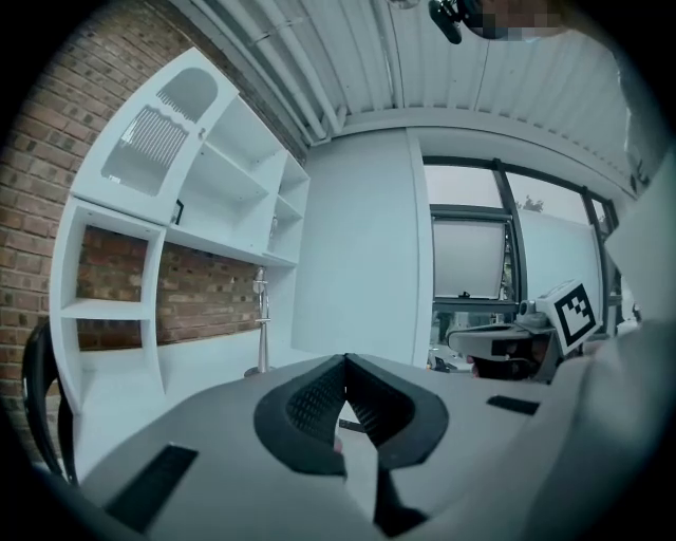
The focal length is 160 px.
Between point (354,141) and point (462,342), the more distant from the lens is point (354,141).
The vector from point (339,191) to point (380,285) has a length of 86.9 cm.
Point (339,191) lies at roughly 129.4 cm from the camera.
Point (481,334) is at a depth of 15.3 cm.
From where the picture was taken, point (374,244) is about 113.4 cm away.
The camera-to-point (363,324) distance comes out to 107.9 cm.
